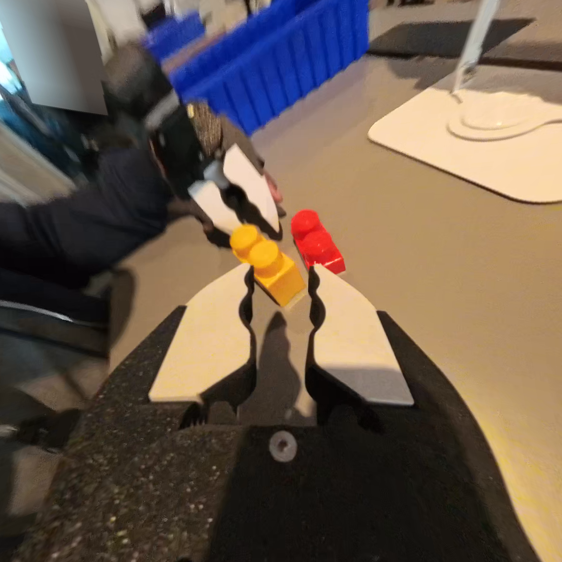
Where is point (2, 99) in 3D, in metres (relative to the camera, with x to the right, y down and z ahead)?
(-3.397, -2.215, 2.875)

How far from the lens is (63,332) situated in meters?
0.25

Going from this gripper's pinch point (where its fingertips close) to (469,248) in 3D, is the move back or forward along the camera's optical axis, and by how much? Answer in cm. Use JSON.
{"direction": "forward", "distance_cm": 4.3}

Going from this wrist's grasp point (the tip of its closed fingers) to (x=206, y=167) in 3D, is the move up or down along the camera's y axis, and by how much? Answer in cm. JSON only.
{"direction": "up", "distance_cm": 11.1}

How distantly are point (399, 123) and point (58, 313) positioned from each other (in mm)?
457

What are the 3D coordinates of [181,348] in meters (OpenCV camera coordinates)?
(-0.032, 0.022, 0.076)

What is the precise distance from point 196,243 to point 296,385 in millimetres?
234

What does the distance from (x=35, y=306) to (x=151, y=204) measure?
176mm

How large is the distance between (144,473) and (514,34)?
57.2 centimetres

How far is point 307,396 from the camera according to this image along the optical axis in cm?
17.3

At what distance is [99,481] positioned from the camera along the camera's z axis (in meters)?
0.05

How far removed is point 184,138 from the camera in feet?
0.75

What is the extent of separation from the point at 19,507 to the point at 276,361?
0.631 feet

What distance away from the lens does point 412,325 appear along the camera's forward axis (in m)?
0.17

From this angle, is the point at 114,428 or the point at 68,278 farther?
the point at 68,278

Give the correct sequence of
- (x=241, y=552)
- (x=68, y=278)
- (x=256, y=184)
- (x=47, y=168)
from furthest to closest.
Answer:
(x=47, y=168)
(x=68, y=278)
(x=256, y=184)
(x=241, y=552)

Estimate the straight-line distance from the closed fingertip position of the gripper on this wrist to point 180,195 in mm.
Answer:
165

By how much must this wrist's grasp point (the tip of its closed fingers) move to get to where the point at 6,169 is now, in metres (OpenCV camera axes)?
(-2.889, -1.161, 2.338)

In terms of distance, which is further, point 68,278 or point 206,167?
point 68,278

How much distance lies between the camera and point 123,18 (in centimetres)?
408.8

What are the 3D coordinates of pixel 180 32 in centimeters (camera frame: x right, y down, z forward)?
(-59.1, -146.6, 139.0)

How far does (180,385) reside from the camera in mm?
65

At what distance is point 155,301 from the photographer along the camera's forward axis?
290mm

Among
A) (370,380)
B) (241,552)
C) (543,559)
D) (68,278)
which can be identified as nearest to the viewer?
(241,552)

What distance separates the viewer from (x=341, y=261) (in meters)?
0.20

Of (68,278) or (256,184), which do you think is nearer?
(256,184)
